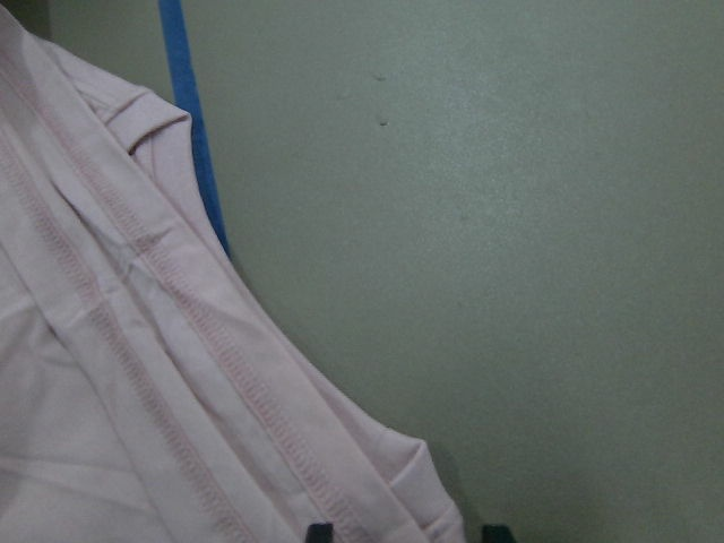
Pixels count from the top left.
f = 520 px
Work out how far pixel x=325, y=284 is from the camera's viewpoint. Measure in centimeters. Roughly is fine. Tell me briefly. Pixel x=325, y=284 sits 19 cm from the camera.
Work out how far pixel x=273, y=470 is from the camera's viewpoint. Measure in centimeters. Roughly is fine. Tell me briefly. Pixel x=273, y=470 sits 16 cm from the camera.
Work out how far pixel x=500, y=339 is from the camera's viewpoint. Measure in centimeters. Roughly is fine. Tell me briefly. Pixel x=500, y=339 sits 17 cm from the camera.
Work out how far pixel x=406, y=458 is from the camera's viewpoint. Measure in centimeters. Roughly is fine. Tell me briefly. Pixel x=406, y=458 sits 16 cm from the camera.
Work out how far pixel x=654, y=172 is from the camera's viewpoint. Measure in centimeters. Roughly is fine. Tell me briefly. Pixel x=654, y=172 sits 19 cm from the camera.
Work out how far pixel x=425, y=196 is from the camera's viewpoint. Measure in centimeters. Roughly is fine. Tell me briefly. Pixel x=425, y=196 sits 19 cm from the camera.
